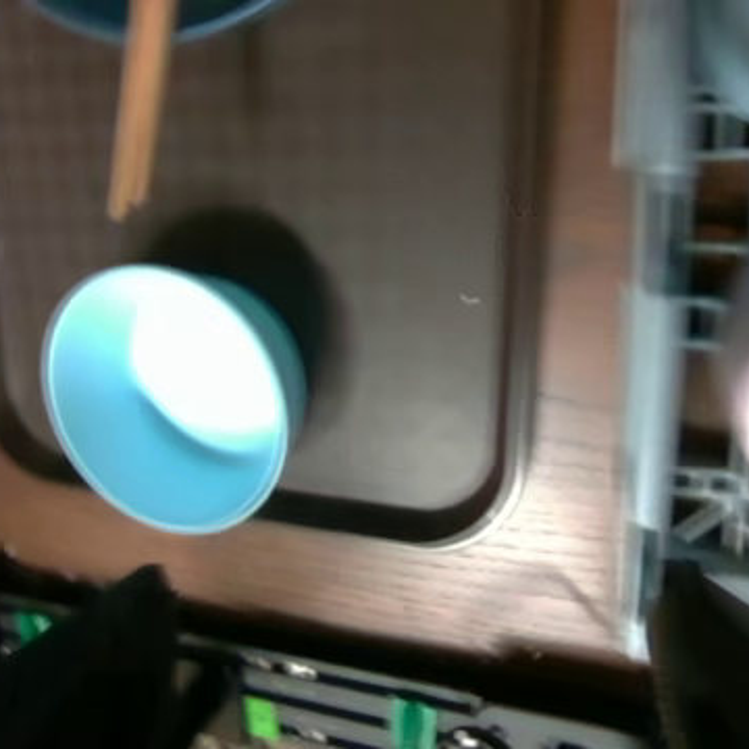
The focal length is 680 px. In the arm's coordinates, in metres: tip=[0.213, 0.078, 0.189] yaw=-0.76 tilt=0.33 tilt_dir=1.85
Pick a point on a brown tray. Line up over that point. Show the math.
Brown tray: pixel (350, 115)
Where the gripper would land: (537, 337)
Gap right in the image ≈ -0.082 m
Gap up in the image ≈ 0.088 m
Image right, in the arm's axes = (cos(yaw), sin(yaw)) = (cos(-0.76), sin(-0.76)) = (0.725, -0.689)
Image up, in the arm's axes = (-sin(yaw), cos(yaw)) = (0.689, 0.725)
Move = gap right * image right + gap up * image up = -0.082 * (0.725, -0.689) + 0.088 * (0.689, 0.725) = (0.001, 0.120) m
Goal = tip + move = (0.213, 0.078) + (0.001, 0.120) = (0.214, 0.198) m
Distance to move = sqrt(0.001^2 + 0.120^2) = 0.120 m
Lined up to begin with (within 0.02 m)? 0.120 >= 0.02, so no
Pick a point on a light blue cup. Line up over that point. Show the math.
Light blue cup: pixel (175, 381)
Where the gripper would land: (537, 337)
Gap right in the image ≈ -0.178 m
Gap up in the image ≈ -0.036 m
Image right, in the arm's axes = (cos(yaw), sin(yaw)) = (cos(-0.76), sin(-0.76)) = (0.725, -0.689)
Image up, in the arm's axes = (-sin(yaw), cos(yaw)) = (0.689, 0.725)
Move = gap right * image right + gap up * image up = -0.178 * (0.725, -0.689) + (-0.036) * (0.689, 0.725) = (-0.154, 0.097) m
Goal = tip + move = (0.213, 0.078) + (-0.154, 0.097) = (0.059, 0.175) m
Distance to move = sqrt((-0.154)^2 + 0.097^2) = 0.182 m
Lined up to begin with (within 0.02 m)? 0.182 >= 0.02, so no
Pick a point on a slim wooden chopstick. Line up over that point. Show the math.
Slim wooden chopstick: pixel (134, 186)
Where the gripper would land: (537, 337)
Gap right in the image ≈ -0.138 m
Gap up in the image ≈ 0.059 m
Image right, in the arm's axes = (cos(yaw), sin(yaw)) = (cos(-0.76), sin(-0.76)) = (0.725, -0.689)
Image up, in the arm's axes = (-sin(yaw), cos(yaw)) = (0.689, 0.725)
Move = gap right * image right + gap up * image up = -0.138 * (0.725, -0.689) + 0.059 * (0.689, 0.725) = (-0.059, 0.138) m
Goal = tip + move = (0.213, 0.078) + (-0.059, 0.138) = (0.154, 0.216) m
Distance to move = sqrt((-0.059)^2 + 0.138^2) = 0.150 m
Lined up to begin with (within 0.02 m)? 0.150 >= 0.02, so no
